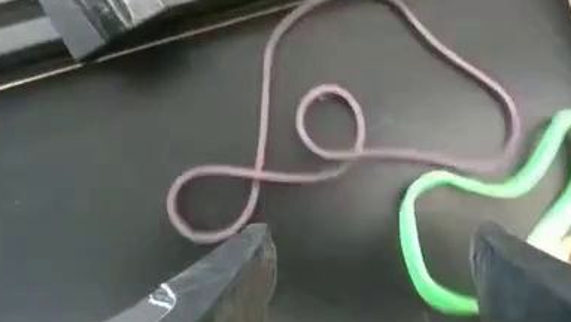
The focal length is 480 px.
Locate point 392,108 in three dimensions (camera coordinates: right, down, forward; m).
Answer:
(0.032, -0.016, 0.143)

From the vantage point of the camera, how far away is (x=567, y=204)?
132 millimetres

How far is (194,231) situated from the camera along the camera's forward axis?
0.470 feet

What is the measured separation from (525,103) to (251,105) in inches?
3.25

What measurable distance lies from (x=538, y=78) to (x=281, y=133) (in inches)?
3.15

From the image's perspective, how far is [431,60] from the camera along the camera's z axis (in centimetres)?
14.3

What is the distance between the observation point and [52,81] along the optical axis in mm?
149

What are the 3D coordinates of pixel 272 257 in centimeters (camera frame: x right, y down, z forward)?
(-0.3, 2.0, 10.4)

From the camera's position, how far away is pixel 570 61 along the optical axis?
0.460 feet

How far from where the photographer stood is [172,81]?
14.7 centimetres

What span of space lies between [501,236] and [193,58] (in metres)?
0.100

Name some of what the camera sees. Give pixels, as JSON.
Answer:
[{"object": "long dark band", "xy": [337, 125]}, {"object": "green band", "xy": [515, 206]}]

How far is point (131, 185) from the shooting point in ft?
0.479

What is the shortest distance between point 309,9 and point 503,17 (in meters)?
0.059

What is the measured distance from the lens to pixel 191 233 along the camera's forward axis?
14.3 cm
